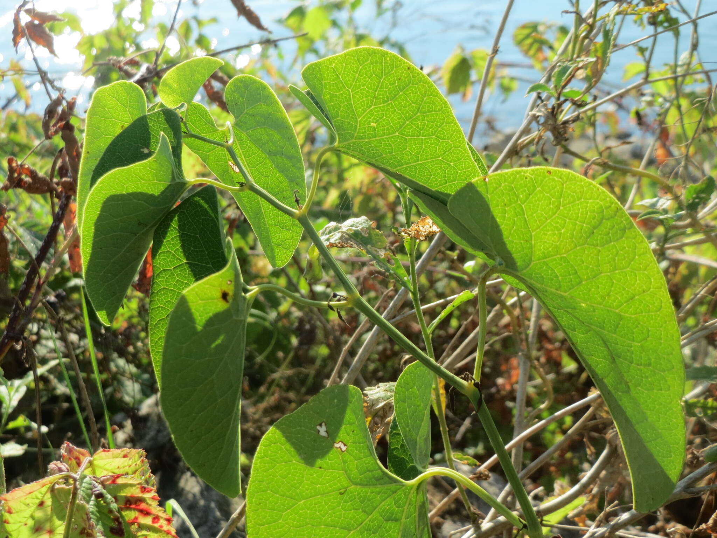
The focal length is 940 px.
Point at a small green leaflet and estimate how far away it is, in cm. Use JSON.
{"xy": [591, 302], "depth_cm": 19.8}
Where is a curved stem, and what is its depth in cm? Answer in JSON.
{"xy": [472, 488], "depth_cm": 22.0}
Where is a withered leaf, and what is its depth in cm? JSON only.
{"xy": [420, 229], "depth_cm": 24.5}
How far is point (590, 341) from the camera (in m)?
0.206
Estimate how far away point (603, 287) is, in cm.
19.5
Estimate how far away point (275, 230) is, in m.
0.249
